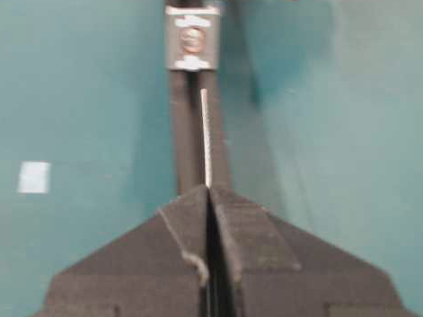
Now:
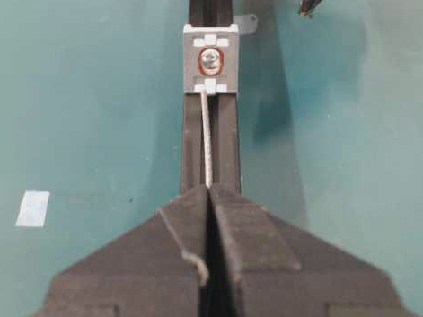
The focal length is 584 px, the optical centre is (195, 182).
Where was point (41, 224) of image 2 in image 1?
[43, 191]
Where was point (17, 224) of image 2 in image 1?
[18, 190]
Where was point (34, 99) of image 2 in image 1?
[26, 78]
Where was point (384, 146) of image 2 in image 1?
[349, 117]
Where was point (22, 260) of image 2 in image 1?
[25, 223]
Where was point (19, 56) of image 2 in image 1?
[9, 38]
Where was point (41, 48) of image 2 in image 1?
[30, 31]
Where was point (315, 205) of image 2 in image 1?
[288, 169]
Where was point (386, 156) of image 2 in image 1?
[350, 125]
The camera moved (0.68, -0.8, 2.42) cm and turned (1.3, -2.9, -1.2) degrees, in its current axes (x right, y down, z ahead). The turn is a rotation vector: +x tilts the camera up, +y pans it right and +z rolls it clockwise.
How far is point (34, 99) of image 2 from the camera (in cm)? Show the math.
Match in image 1: (26, 78)
Lens distortion: small
With the camera's turn undone = (26, 78) rotated by (-1.3, 2.9, 1.2) degrees = (60, 90)
Shift in x = 60 − 34 = 26 px
Pixels from centre = 60 − 195 = -135 px
Depth = (focal length × move right − pixels from centre × move ahead) ÷ shift = (584 × 0.68 − (-135) × 2.42) ÷ 26 = (397.12 − (-326.7)) ÷ 26 = 723.82 ÷ 26 = 27.8 cm
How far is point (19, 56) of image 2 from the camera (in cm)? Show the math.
Match in image 1: (9, 38)
Lens distortion: small
With the camera's turn undone = (9, 38) rotated by (-1.3, 2.9, 1.2) degrees = (45, 50)
Shift in x = 45 − 19 = 26 px
Pixels from centre = 45 − 195 = -150 px
Depth = (focal length × move right − pixels from centre × move ahead) ÷ shift = (584 × 0.68 − (-150) × 2.42) ÷ 26 = (397.12 − (-363)) ÷ 26 = 760.12 ÷ 26 = 29.2 cm
